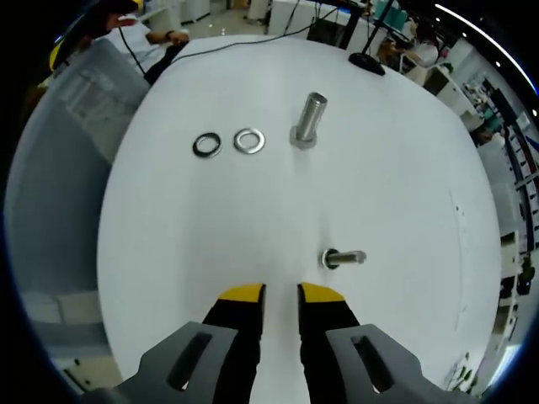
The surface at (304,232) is 0 mm above the table.
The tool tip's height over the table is 24 mm.
